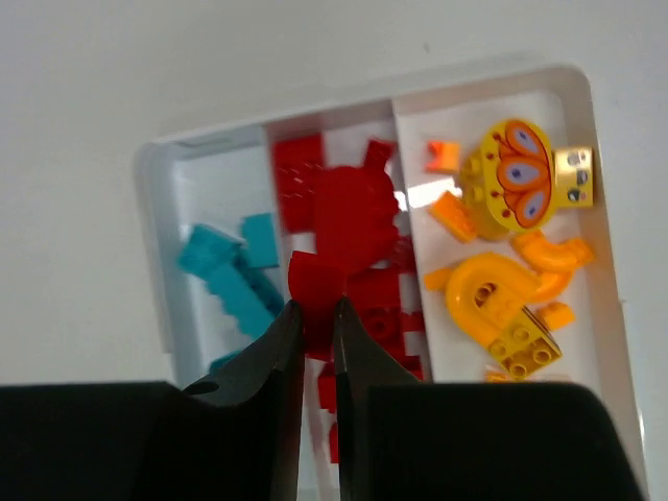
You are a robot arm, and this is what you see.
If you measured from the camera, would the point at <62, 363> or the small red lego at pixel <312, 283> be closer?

the small red lego at pixel <312, 283>

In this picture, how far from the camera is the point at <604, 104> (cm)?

about 24.4 cm

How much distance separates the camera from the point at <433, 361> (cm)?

about 25.9 cm

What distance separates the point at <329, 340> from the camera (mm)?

about 138 mm

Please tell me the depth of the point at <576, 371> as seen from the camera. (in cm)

about 25.2 cm

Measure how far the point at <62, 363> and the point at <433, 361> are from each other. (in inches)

about 11.3 in

